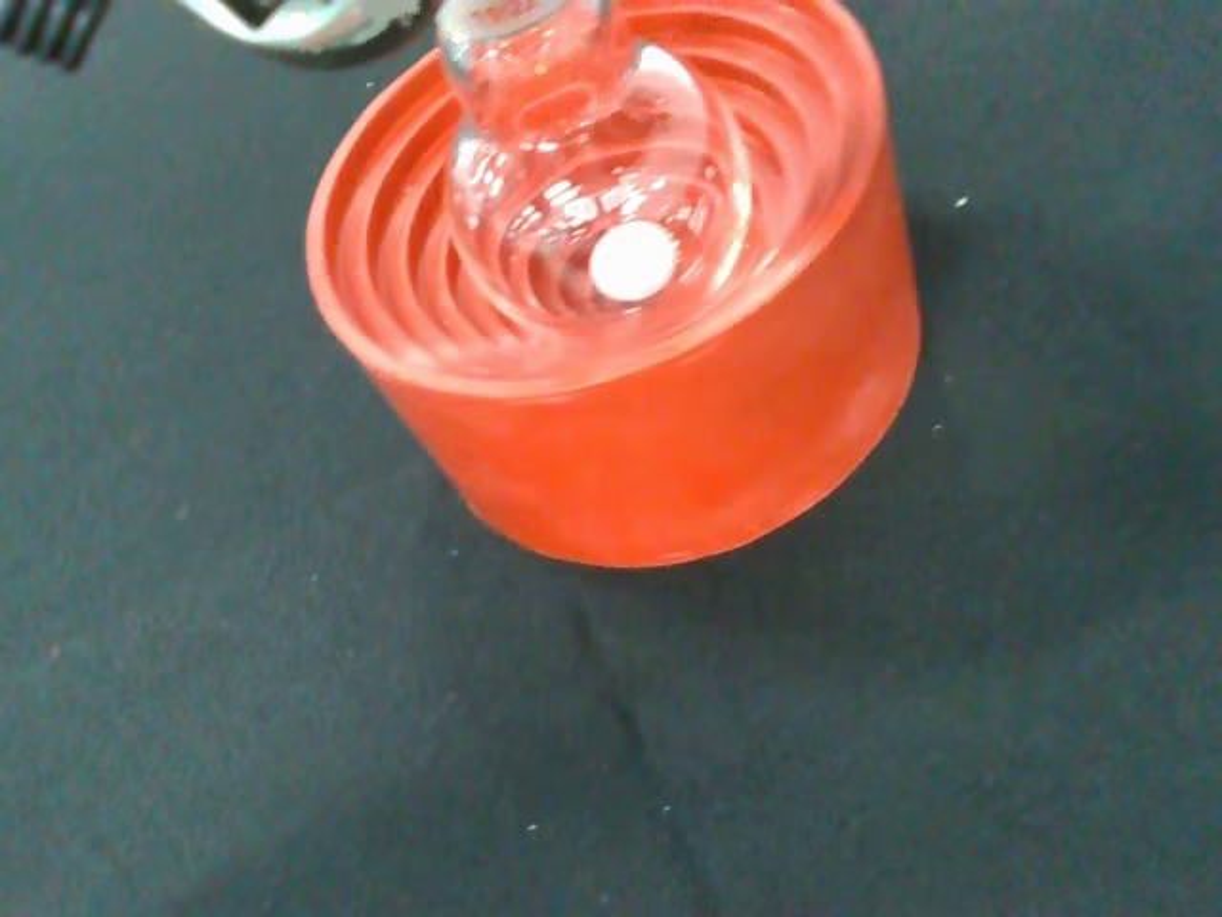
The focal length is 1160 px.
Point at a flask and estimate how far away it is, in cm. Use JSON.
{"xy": [596, 191], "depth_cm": 16.7}
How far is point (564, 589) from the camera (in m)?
0.189
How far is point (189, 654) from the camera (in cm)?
20.8
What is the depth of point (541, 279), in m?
0.172
